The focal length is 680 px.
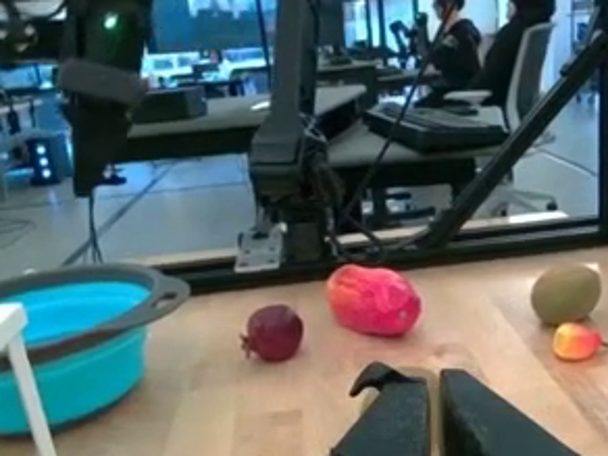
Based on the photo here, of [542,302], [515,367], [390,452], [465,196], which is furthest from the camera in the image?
[465,196]

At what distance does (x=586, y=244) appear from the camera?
75.5 cm

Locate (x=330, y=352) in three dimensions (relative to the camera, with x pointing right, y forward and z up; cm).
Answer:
(2.3, 57.3, -10.7)

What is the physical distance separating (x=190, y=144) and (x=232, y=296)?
1.760 feet

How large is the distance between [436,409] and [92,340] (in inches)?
15.72

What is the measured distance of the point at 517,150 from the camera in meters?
0.730

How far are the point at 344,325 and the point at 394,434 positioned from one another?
549 mm

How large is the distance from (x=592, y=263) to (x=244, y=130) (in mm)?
658

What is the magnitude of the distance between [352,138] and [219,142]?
0.266 m

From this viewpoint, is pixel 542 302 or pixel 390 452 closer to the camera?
pixel 390 452

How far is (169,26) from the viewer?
1171 millimetres

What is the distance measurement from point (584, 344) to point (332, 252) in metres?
0.344

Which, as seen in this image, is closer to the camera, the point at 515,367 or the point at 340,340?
the point at 515,367

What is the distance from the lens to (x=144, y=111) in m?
1.253

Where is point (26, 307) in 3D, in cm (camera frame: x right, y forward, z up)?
(-24.2, 61.1, -7.0)

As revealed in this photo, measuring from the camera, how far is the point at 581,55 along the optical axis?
0.712 meters

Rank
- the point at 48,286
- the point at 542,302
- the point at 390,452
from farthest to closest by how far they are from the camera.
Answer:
the point at 48,286 → the point at 542,302 → the point at 390,452

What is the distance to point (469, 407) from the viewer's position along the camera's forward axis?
0.087 m

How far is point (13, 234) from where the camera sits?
15.935ft

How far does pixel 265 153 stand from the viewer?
737 millimetres

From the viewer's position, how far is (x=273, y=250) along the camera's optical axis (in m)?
0.818

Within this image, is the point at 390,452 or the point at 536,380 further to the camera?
the point at 536,380

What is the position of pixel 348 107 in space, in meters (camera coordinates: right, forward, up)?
(0.098, 1.439, 0.252)
